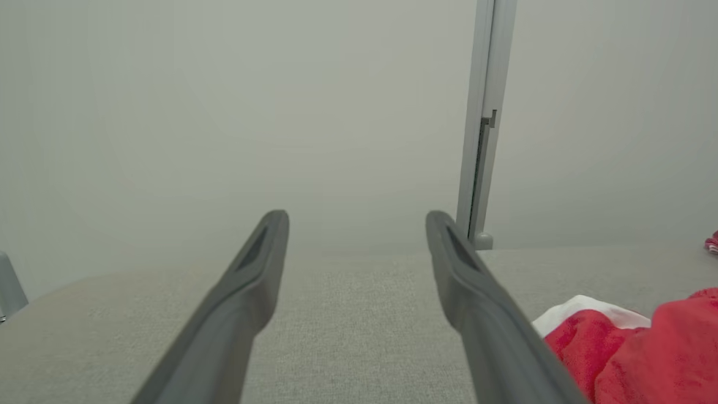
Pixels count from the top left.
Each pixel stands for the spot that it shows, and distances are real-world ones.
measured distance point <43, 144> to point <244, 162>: 37.2 cm
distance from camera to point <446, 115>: 66.3 cm
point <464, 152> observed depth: 69.5 cm
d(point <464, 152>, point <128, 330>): 59.8 cm
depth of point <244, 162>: 68.3 cm
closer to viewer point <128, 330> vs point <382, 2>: Point <128, 330>
